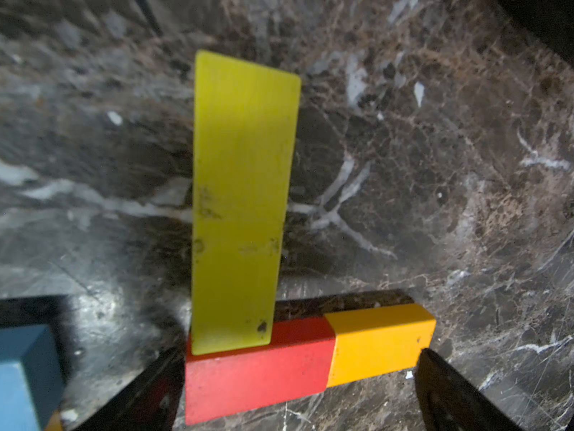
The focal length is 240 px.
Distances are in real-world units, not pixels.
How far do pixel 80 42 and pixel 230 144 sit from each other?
45 millimetres

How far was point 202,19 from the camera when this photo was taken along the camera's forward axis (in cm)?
7.4

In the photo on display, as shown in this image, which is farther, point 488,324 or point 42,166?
point 488,324

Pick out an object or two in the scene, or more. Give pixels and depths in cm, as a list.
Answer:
- red block [255,369]: 9.8 cm
- orange-yellow block [378,343]: 11.6 cm
- long yellow block [240,193]: 7.7 cm

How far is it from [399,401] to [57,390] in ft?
0.610

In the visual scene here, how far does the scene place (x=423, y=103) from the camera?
4.04 inches

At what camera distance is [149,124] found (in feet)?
0.254

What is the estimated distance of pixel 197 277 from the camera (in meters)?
0.081

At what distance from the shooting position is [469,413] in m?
0.062

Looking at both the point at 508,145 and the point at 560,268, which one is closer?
the point at 508,145

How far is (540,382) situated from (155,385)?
348mm

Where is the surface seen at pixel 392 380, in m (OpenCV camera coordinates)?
(0.069, 0.101, 0.153)

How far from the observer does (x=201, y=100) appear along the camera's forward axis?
68 mm

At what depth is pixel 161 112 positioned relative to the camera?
0.255ft

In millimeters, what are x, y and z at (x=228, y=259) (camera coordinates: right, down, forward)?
(-20, 14, 82)

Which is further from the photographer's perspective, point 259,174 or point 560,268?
point 560,268

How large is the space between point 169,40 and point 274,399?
0.131 m

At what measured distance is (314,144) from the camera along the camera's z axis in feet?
0.309
